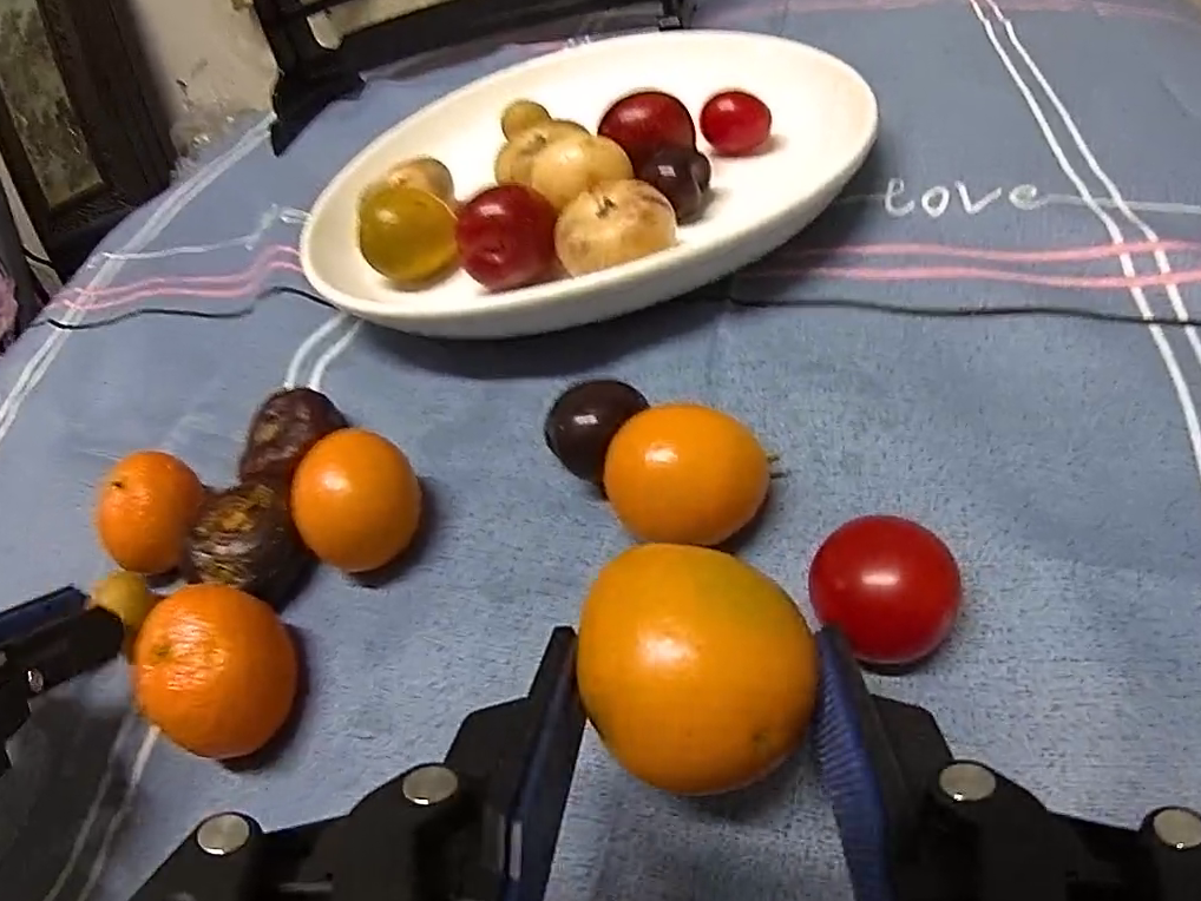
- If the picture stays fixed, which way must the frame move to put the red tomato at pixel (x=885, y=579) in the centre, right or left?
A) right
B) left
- A
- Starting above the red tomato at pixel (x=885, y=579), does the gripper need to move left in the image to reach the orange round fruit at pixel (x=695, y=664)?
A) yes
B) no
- A
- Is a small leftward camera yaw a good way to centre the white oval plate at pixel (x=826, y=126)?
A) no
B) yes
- A
